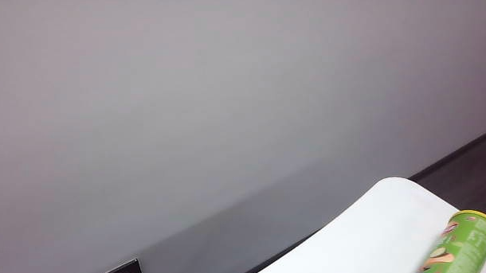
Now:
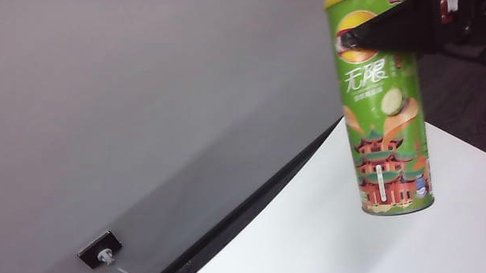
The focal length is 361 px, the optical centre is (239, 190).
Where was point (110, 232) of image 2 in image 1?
[136, 261]
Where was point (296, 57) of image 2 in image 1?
[332, 135]
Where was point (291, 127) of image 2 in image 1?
[318, 198]
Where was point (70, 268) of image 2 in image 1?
out of view
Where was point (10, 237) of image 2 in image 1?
[54, 242]
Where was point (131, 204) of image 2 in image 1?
[162, 237]
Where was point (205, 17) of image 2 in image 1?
[261, 87]
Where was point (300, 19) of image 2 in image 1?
[340, 104]
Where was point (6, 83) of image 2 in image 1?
[95, 108]
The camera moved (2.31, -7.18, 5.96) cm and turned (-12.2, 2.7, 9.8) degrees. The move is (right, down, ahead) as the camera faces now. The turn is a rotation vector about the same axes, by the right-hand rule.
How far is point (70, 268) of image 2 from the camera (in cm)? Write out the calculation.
Same point in image 1: out of view, so can't triangulate
Depth by eye: about 83.6 cm
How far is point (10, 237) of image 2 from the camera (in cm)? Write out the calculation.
Same point in image 1: (54, 242)
Lens distortion: small
Without the rotation = (54, 242) rotated by (12.2, -2.7, -9.8) degrees = (41, 198)
Disparity in y = 198 - 237 = -39 px
Pixels from centre = 198 - 190 = 8 px
Depth = (focal length * move down - pixels from centre * move ahead) / disparity = (361 * (-7.18) - 8 * 5.96) / (-39) = (-2591.98 - 47.68) / (-39) = -2639.66 / (-39) = 67.7 cm
